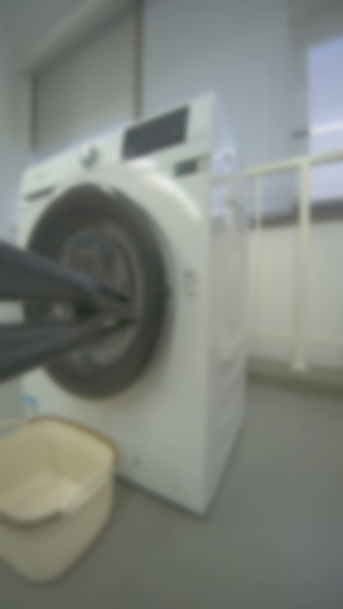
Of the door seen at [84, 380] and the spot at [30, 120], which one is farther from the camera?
spot at [30, 120]
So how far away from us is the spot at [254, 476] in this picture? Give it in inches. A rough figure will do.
22
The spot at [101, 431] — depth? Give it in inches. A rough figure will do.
21
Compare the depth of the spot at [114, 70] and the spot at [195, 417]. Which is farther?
spot at [114, 70]
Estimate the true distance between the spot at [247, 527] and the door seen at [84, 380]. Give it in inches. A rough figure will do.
17
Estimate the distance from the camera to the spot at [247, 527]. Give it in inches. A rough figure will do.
17
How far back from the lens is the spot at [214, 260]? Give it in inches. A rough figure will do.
17
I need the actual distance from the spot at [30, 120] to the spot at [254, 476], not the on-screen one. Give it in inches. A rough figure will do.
110
